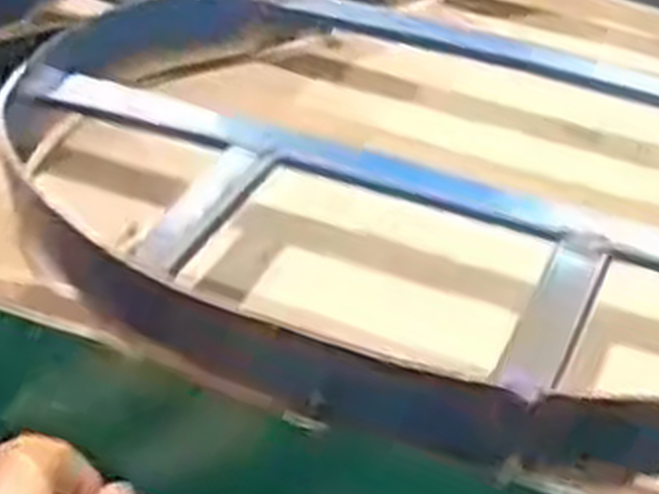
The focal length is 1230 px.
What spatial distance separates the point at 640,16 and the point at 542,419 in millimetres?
341

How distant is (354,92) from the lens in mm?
565

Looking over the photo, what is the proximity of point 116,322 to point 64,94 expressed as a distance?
0.380ft

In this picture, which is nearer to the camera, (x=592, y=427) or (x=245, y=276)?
(x=592, y=427)

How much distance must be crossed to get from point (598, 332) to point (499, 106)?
0.540ft

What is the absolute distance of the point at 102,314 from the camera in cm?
43.3

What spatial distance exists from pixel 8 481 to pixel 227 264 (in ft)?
0.358

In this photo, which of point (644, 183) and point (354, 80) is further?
point (354, 80)

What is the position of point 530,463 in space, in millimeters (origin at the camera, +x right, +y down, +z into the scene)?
(60, 64, 359)

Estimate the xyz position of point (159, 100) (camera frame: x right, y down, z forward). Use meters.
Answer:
(-0.069, -0.060, 0.514)

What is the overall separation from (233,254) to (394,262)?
6.1cm

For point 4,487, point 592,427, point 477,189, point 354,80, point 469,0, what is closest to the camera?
point 592,427

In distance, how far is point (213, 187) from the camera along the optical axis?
17.33 inches

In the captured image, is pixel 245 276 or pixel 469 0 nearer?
pixel 245 276

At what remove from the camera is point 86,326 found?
0.422 meters

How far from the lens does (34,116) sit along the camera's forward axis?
1.642ft

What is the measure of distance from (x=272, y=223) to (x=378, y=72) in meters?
0.132

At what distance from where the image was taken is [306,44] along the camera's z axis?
22.98 inches

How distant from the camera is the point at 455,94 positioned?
576mm

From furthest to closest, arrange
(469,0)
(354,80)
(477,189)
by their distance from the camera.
(469,0), (354,80), (477,189)

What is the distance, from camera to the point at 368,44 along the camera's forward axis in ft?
1.950

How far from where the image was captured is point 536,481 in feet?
1.180

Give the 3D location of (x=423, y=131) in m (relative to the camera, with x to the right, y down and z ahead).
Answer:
(0.042, -0.051, 0.544)
